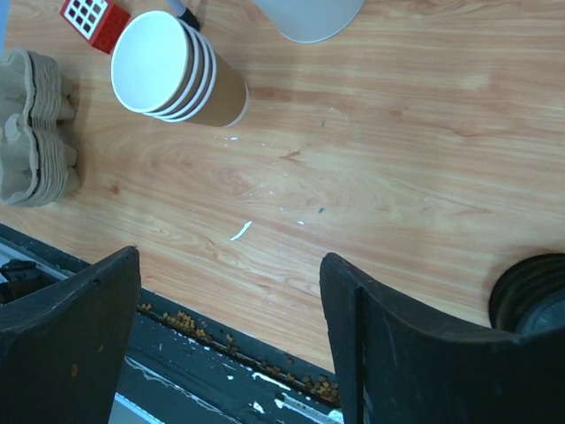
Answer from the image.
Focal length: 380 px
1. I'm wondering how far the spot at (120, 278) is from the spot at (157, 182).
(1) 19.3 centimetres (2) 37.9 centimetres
2
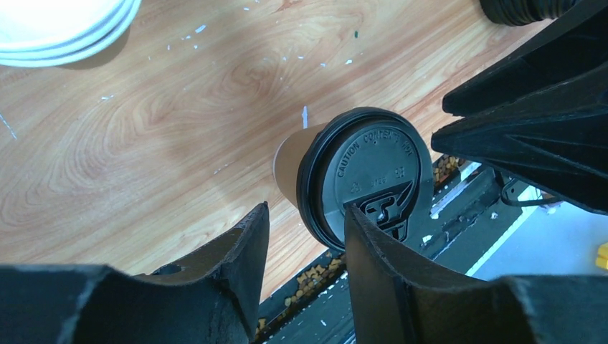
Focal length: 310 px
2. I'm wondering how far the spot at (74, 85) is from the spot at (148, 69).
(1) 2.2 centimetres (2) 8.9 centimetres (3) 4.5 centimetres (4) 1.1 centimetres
3
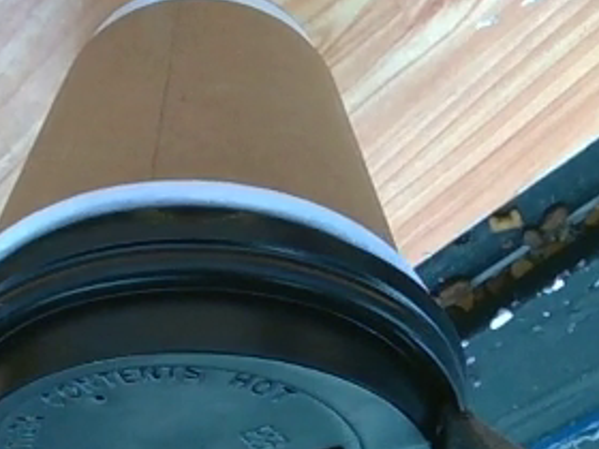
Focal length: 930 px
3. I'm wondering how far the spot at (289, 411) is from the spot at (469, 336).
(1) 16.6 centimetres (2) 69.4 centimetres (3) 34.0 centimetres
1
